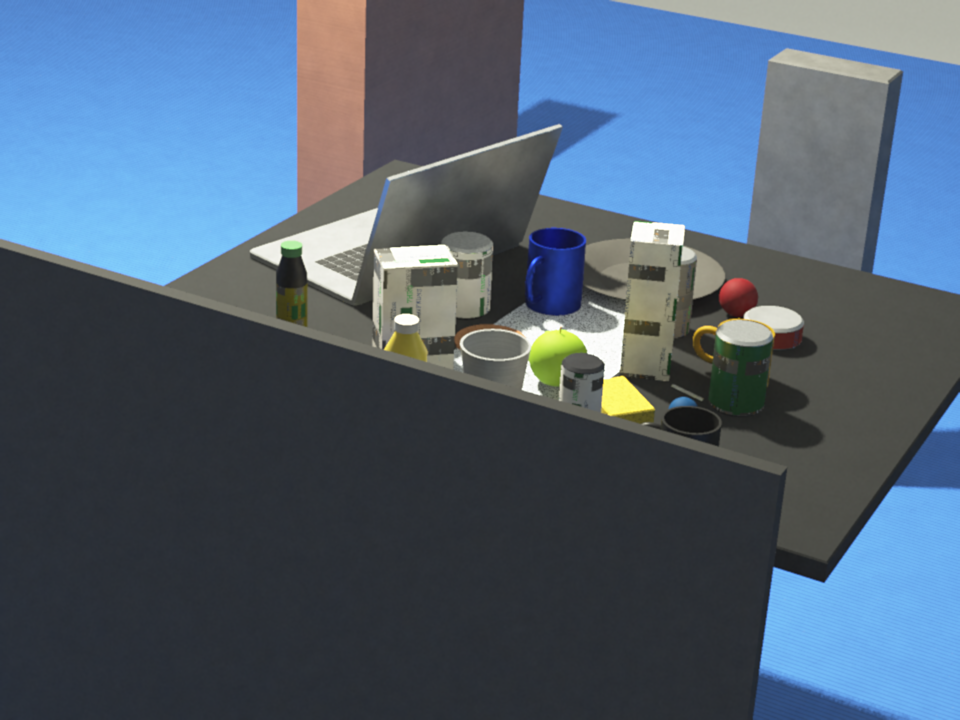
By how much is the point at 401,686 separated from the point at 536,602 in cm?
24.3

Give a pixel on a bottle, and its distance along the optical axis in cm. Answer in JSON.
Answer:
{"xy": [291, 284], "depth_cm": 248.5}

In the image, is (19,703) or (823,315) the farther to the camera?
(823,315)

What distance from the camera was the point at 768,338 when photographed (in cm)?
235.0

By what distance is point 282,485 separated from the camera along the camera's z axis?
2.08m

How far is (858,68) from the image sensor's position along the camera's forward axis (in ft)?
11.55

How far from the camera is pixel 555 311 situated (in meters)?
2.64

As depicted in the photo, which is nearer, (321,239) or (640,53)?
(321,239)

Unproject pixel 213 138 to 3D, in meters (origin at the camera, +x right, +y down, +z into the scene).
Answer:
(-0.821, -0.682, 5.587)

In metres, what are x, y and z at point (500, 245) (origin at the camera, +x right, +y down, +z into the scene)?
(0.032, -0.178, 2.827)

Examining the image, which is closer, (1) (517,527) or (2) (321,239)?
(1) (517,527)

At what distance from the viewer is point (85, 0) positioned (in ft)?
22.63

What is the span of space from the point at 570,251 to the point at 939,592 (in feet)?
4.29

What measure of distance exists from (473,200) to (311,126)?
1962 millimetres

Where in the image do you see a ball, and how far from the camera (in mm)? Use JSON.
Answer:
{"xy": [738, 297], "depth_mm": 2632}

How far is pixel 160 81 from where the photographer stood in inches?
238.69

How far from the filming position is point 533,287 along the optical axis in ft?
8.66

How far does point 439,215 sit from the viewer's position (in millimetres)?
2645

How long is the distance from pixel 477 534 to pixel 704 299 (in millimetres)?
871
